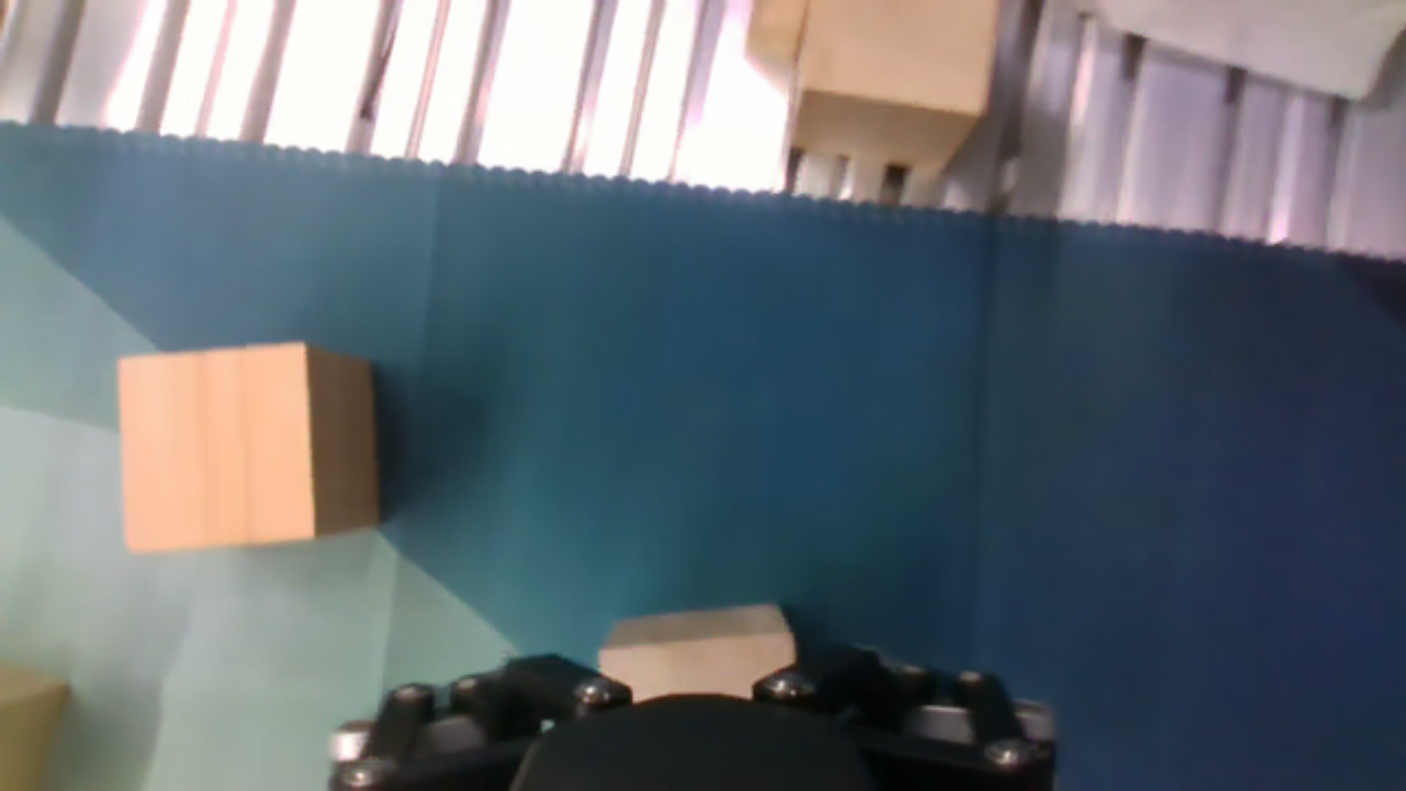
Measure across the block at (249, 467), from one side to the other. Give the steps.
True span ≈ 6.0 cm
Edges: (241, 349), (255, 544)
Span in pixels = √((255 - 241)² + (544 - 349)²) = 196 px
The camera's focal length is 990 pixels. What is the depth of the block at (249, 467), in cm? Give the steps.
Depth = focal length · true span / span in pixels = 990 · 6.0 / 196 = 30.3 cm
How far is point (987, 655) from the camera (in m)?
0.357
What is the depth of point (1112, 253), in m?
0.372
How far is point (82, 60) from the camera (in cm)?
37.7
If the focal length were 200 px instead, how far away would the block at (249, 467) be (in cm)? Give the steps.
Depth = focal length · true span / span in pixels = 200 · 6.0 / 196 = 6.1 cm
